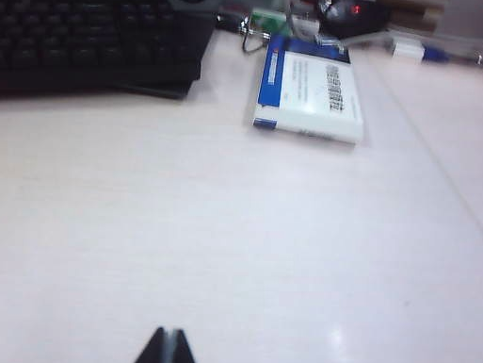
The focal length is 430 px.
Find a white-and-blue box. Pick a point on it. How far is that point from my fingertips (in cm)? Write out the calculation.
Where the fingertips would meet: at (169, 335), depth ≈ 9.5 cm
White-and-blue box: at (309, 92), depth ≈ 41.0 cm
Forward = object depth - fingertip depth = 41.0 - 9.5 = 31.5 cm
Right of the fingertips ≈ 10.3 cm
Down from the fingertips ≈ -10.6 cm
Total distance = √(forward² + right² + down²) = √(31.5² + 10.3² + (-10.6)²) = 34.8 cm
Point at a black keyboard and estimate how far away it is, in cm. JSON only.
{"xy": [44, 41], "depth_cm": 36.6}
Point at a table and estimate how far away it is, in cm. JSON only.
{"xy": [185, 249], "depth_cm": 26.9}
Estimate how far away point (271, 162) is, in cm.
35.3
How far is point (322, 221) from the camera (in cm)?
30.6
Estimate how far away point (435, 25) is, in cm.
60.7
